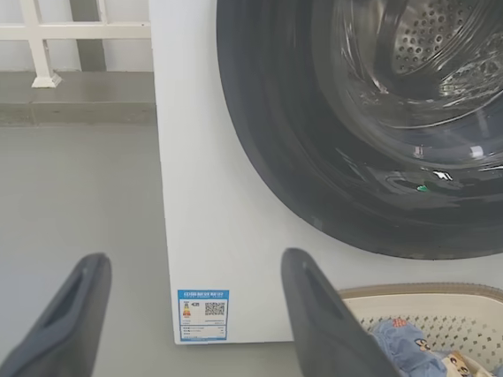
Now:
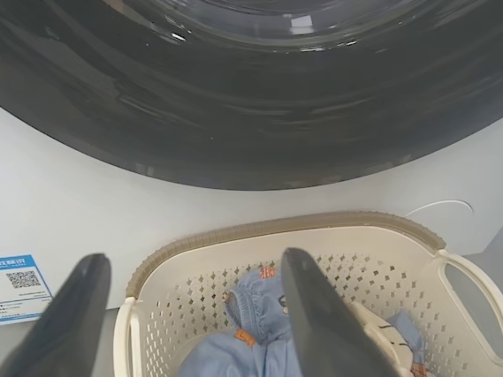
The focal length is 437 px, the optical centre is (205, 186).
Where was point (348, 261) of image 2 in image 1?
[458, 323]
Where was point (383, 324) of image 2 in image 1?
[490, 373]
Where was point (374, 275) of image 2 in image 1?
[478, 336]
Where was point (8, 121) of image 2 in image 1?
[253, 197]
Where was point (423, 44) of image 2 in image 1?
out of view
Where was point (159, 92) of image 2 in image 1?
[367, 189]
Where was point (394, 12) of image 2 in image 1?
out of view
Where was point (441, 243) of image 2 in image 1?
out of view
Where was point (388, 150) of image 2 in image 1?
out of view
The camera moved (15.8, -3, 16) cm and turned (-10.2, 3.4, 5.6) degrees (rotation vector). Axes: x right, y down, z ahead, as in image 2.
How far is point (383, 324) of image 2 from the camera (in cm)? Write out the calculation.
Match in image 1: (490, 373)
Lens distortion: too large to triangulate
Depth: about 38.5 cm
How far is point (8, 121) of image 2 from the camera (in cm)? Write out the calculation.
Match in image 1: (253, 197)
Lens distortion: small
Corrected for the turn = (253, 197) rotated by (10.2, -3.4, -5.6) degrees = (224, 115)
Parallax in x = 224 - 8 = 216 px
Pixels from centre = 224 - 205 = 19 px
Depth = (focal length * move right - pixels from centre * move ahead) / parallax = (437 * 15.8 - 19 * 16) / 216 = (6904.6 - 304) / 216 = 6600.6 / 216 = 30.6 cm
